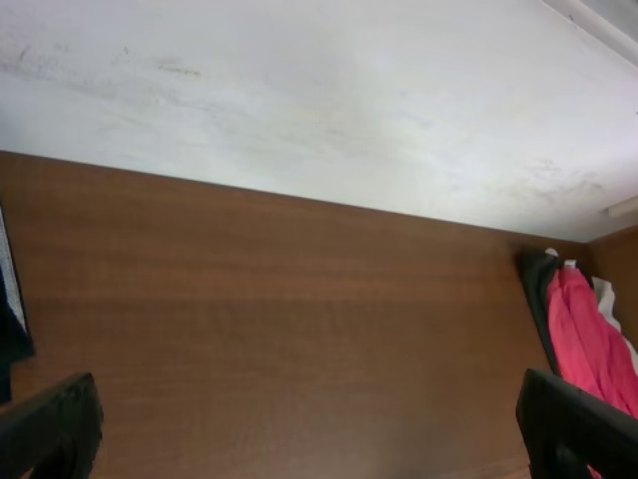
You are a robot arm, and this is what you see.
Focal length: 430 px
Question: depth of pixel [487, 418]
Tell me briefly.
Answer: From the lens, pixel [487, 418] is about 65.4 cm away.

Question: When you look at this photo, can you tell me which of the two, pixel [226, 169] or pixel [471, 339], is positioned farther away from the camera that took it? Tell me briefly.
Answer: Comparing pixel [471, 339] and pixel [226, 169], the more distant object is pixel [471, 339].

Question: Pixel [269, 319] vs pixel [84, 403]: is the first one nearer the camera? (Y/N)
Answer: N.

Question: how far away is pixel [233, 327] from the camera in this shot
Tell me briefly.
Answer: The distance between the lens and pixel [233, 327] is 49.1 cm.

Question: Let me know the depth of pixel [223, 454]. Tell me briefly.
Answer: From where the picture was taken, pixel [223, 454] is about 43.3 cm away.

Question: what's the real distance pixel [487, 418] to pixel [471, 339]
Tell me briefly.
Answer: The segment joining pixel [487, 418] and pixel [471, 339] has a length of 11.9 cm.

